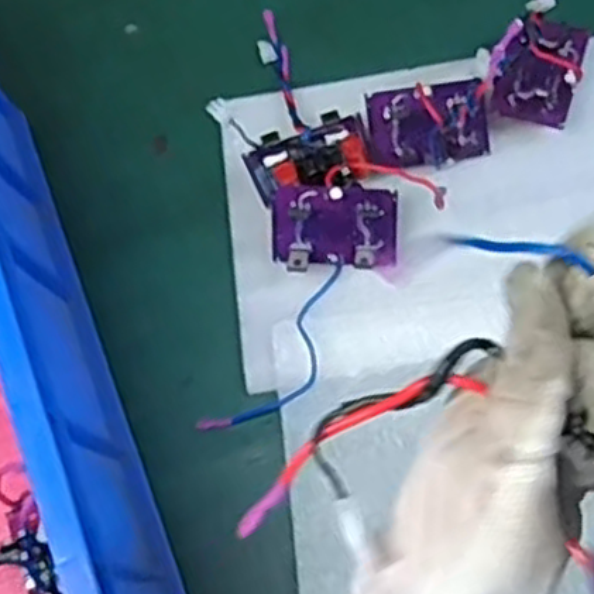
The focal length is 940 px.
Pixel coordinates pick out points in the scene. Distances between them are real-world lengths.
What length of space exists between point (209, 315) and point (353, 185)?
0.158 metres

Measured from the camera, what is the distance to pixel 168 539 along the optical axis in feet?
2.376

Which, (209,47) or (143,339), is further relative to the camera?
(209,47)

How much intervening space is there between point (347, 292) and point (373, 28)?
26.9cm

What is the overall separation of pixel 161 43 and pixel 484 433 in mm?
682

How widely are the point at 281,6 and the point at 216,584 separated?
0.497 meters

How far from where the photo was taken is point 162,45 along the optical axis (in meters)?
0.874

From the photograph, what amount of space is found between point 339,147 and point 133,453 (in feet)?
0.911

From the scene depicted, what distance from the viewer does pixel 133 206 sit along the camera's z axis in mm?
826

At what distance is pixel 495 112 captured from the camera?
76.1 centimetres

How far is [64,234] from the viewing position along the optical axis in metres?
0.823

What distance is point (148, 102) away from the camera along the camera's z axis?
0.859 metres

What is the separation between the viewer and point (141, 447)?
0.748 metres

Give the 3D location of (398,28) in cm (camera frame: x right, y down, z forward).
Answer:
(9.3, -24.8, 84.8)

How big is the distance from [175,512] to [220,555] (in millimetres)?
46

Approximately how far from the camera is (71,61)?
0.877 metres

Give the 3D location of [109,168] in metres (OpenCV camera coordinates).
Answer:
(-0.161, -0.113, 0.840)

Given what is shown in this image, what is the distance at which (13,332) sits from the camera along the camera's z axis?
58.4 centimetres

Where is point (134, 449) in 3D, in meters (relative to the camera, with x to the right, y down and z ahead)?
(-0.118, 0.110, 0.745)

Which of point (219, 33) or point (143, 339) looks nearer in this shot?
point (143, 339)
